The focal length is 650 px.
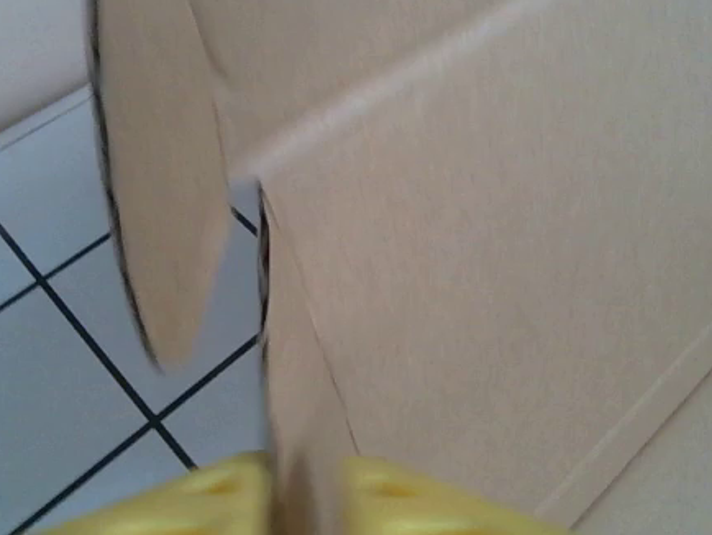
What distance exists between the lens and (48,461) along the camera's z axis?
269 millimetres

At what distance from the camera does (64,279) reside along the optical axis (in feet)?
1.043

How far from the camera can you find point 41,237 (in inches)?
13.03

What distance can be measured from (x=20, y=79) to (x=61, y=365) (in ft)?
0.639

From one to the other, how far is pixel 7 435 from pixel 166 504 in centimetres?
24.4

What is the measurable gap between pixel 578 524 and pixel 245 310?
0.169m

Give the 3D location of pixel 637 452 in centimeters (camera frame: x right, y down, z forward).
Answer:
(11.5, 7.6, 28.0)

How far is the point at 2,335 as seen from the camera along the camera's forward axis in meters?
0.299

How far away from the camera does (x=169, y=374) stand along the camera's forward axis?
0.963ft

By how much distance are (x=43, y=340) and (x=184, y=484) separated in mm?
254

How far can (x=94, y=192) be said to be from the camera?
0.349 metres

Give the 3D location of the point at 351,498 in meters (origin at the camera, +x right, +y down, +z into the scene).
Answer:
(-0.001, 0.028, 0.079)

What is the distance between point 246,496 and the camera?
0.254 feet

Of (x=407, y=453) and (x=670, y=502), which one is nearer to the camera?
(x=407, y=453)

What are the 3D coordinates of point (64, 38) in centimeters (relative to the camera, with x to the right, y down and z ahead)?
(-18.2, -14.3, 38.5)

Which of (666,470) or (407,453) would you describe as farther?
(666,470)

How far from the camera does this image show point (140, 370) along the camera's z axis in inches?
11.56

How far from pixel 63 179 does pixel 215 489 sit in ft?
1.048

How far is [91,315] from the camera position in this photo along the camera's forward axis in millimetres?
308

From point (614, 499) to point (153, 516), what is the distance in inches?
9.74
